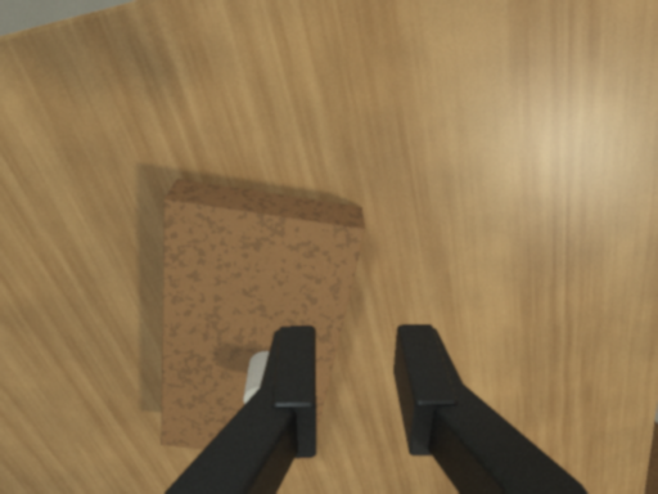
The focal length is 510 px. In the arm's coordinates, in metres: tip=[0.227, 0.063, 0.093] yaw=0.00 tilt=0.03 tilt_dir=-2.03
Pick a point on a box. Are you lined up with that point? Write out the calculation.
Box: pixel (244, 295)
Going straight down, the gripper lands at: (340, 173)
Offset right in the image ~ -0.045 m
Offset up in the image ~ -0.052 m
Image right, in the arm's axes = (cos(yaw), sin(yaw)) = (cos(0.00), sin(0.00)) = (1.000, 0.000)
Image up, in the arm's axes = (-sin(yaw), cos(yaw)) = (0.000, 1.000)
Move = offset right * image right + offset up * image up = -0.045 * (1.000, 0.000) + (-0.052) * (0.000, 1.000) = (-0.045, -0.052) m
Target = tip + move = (0.227, 0.063) + (-0.045, -0.052) = (0.182, 0.011) m
Length of the move = sqrt((-0.045)**2 + (-0.052)**2) = 0.069 m
Lined up (within 0.02 m)? 0.069 >= 0.02, so no
